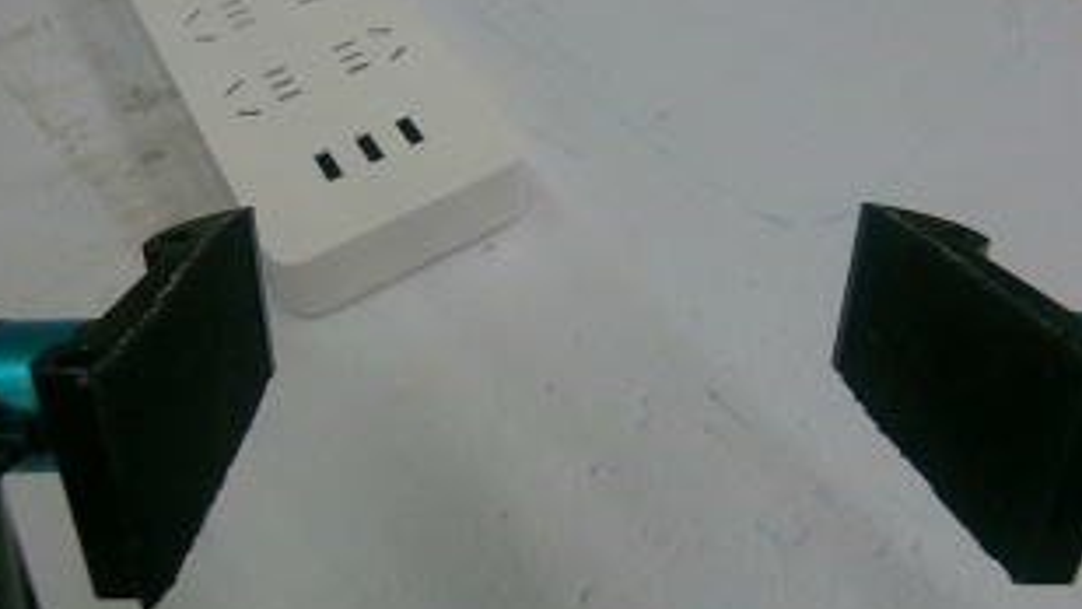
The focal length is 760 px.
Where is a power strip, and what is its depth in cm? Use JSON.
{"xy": [365, 148], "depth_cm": 23.5}
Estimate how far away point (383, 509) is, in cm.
20.5
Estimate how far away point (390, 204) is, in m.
0.223
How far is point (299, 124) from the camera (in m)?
0.241
